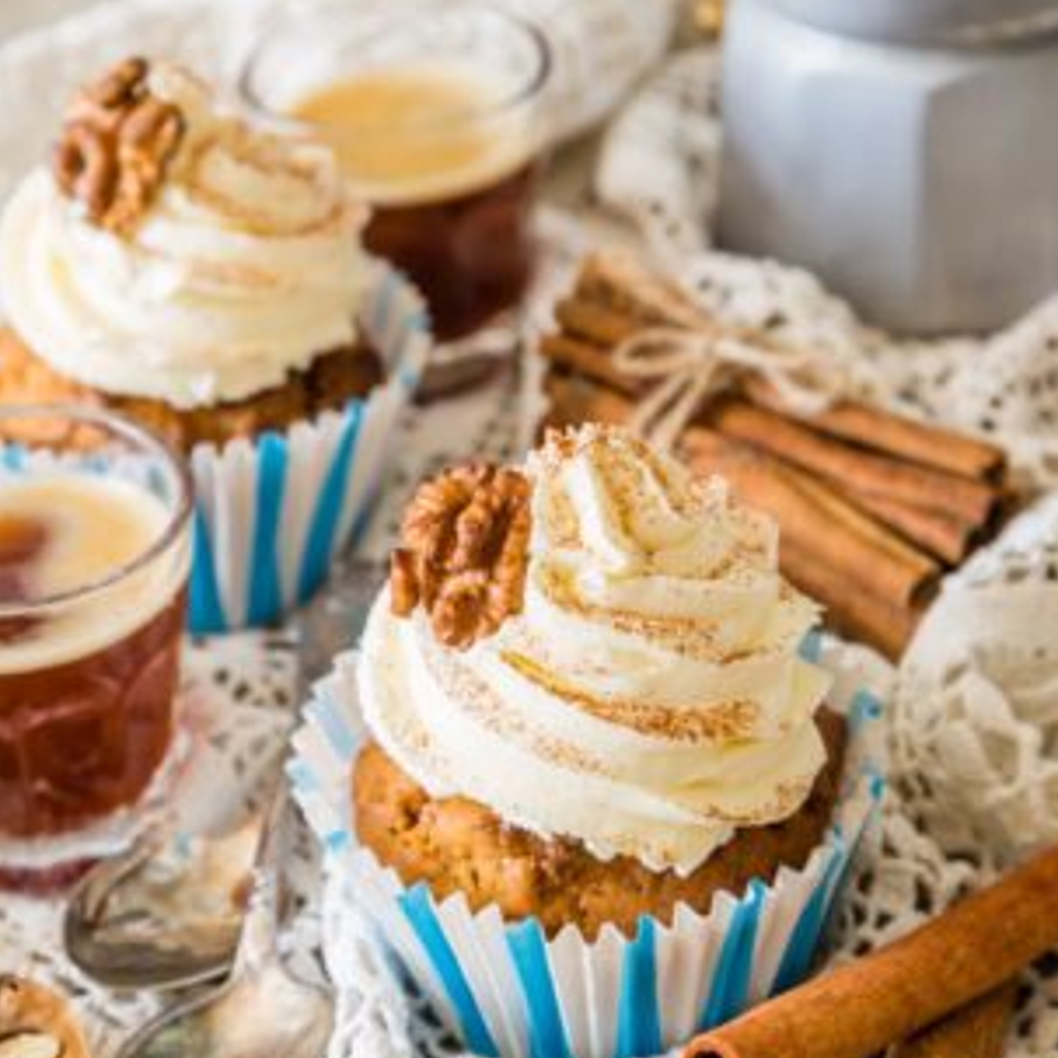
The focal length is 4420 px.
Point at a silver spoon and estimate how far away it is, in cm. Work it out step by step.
Position in the image: (197, 874)
Opposite edges: (116, 982), (375, 567)
Size in the image = √((375 - 116)² + (982 - 567)²) = 489 px
Physical size ≈ 6.9 cm
Distance = focal length × physical size / size in the image = 4420 × 6.9 / 489 = 62.4 cm
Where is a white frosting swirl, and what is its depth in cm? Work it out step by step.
Position in the image: (616, 668)
Opposite edges: (378, 738), (815, 612)
Size in the image = √((815 - 378)² + (738 - 612)²) = 455 px
Physical size ≈ 6.0 cm
Distance = focal length × physical size / size in the image = 4420 × 6.0 / 455 = 58.3 cm
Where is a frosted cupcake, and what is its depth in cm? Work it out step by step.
Position in the image: (591, 755)
Opposite edges: (556, 434), (619, 1056)
Size in the image = √((619 - 556)² + (1056 - 434)²) = 625 px
Physical size ≈ 8.3 cm
Distance = focal length × physical size / size in the image = 4420 × 8.3 / 625 = 58.7 cm
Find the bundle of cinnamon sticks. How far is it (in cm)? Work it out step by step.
Position in the image: (790, 459)
Opposite edges: (556, 312), (958, 563)
Size in the image = √((958 - 556)² + (563 - 312)²) = 474 px
Physical size ≈ 7.3 cm
Distance = focal length × physical size / size in the image = 4420 × 7.3 / 474 = 68.1 cm
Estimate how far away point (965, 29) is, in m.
0.72
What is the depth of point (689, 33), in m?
0.84
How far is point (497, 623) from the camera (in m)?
0.58
